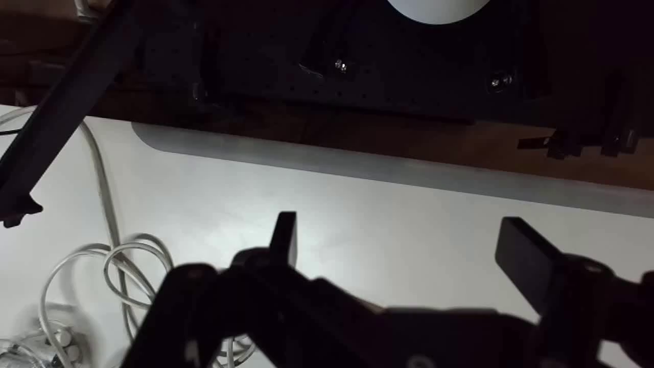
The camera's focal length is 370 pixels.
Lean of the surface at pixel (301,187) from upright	90 deg
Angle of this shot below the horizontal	82 deg
